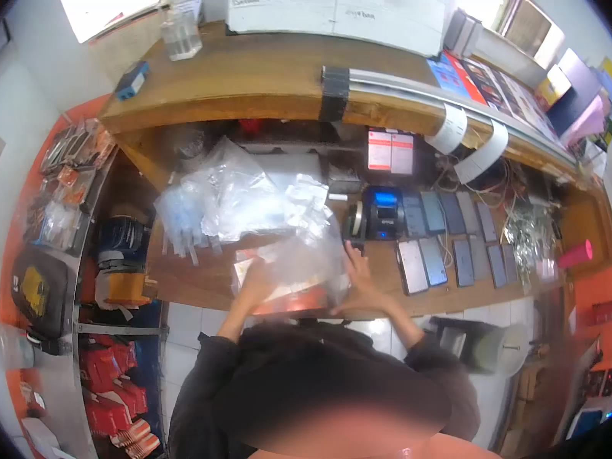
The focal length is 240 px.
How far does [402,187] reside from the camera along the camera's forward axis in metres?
0.765

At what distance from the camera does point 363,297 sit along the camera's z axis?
0.448 metres

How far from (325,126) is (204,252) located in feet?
1.829

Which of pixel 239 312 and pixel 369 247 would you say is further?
pixel 369 247

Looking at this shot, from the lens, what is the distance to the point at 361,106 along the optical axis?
0.380 m

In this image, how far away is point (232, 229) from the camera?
673 mm

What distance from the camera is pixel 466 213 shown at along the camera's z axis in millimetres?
741

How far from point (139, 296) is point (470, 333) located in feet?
6.307

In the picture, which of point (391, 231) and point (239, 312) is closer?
point (239, 312)

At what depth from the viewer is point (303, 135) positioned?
0.741 m

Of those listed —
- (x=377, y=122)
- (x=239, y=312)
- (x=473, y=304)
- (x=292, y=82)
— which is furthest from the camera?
(x=473, y=304)

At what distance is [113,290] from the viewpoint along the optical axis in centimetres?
108.6

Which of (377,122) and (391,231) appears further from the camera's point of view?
(391,231)

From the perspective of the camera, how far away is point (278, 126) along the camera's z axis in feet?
2.375

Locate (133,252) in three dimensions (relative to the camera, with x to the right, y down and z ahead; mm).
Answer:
(-1069, 153, 1179)

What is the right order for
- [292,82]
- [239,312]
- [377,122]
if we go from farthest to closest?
[239,312]
[377,122]
[292,82]

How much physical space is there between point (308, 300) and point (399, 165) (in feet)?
1.627

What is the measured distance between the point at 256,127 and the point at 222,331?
61.7 cm

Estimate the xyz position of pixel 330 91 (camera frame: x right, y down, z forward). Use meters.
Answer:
(0.044, -0.243, 0.364)

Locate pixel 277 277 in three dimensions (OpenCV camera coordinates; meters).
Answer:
(-0.063, 0.108, 0.519)

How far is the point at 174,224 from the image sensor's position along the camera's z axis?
67.1cm

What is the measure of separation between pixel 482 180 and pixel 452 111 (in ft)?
1.813

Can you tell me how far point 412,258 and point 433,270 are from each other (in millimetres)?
84
